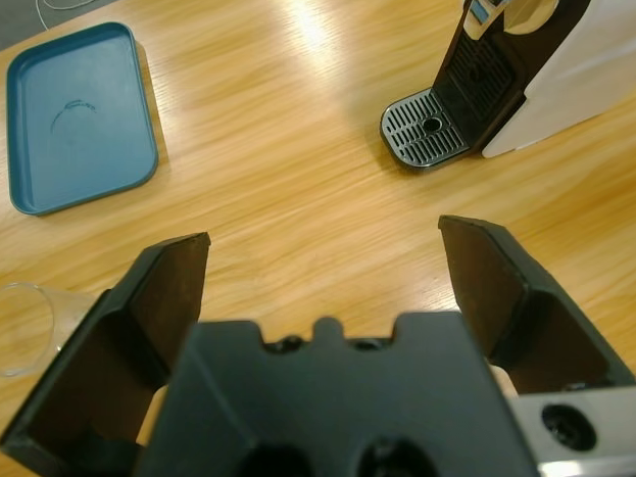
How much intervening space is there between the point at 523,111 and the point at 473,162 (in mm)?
88

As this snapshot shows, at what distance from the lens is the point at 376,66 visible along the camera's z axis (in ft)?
1.26

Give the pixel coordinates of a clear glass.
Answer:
(19, 327)

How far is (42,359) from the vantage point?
0.23m

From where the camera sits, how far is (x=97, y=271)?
324 mm

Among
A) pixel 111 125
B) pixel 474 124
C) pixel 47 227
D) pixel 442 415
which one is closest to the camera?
pixel 442 415

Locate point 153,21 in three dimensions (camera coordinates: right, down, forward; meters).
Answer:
(-0.217, -0.285, 0.413)

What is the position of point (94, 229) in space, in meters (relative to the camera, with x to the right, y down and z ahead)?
(-0.246, -0.010, 0.337)

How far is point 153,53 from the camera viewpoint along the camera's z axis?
15.71 inches

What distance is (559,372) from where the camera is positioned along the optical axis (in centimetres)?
6.8

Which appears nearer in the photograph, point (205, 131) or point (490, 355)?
point (490, 355)

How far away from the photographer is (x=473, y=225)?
10.1 cm

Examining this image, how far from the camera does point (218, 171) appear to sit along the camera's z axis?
0.35 meters

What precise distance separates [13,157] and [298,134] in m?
0.33

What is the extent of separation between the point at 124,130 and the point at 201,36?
15.9 centimetres

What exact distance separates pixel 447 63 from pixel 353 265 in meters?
0.22

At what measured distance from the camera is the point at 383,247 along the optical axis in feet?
1.06

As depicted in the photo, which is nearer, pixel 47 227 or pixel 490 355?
pixel 490 355
